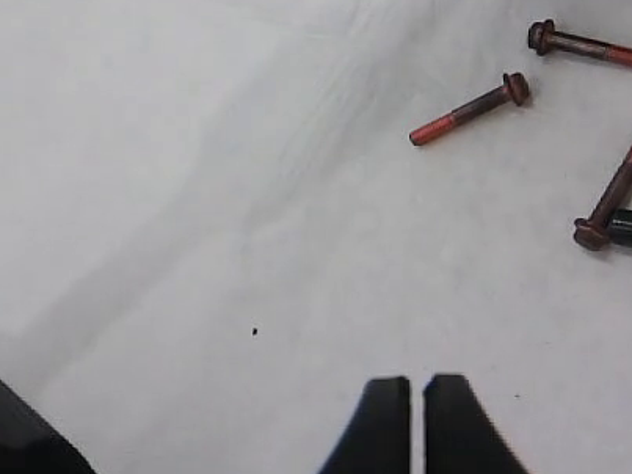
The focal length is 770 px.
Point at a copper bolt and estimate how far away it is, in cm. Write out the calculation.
Position in the image: (515, 88)
Opposite edges: (413, 130), (528, 83)
Size in the image = √((528 - 413)² + (130 - 83)²) = 124 px
True size ≈ 7.2 cm
Depth = focal length × true size / size in the image = 770 × 7.2 / 124 = 44.7 cm
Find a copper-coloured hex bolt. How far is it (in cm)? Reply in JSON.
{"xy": [546, 40], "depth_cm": 42.9}
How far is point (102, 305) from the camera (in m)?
0.52
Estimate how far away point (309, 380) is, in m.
0.43
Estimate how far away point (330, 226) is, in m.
0.46
